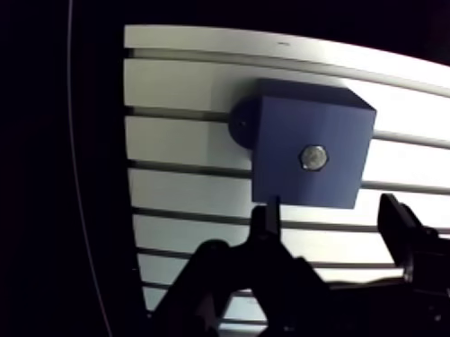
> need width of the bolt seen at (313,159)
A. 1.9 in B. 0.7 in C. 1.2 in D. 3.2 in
B.
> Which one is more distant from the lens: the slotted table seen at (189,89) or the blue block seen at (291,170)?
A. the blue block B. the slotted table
B.
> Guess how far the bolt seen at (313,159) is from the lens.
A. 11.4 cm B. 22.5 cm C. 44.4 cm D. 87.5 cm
B.
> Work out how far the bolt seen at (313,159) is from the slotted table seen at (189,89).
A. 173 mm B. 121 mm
B.
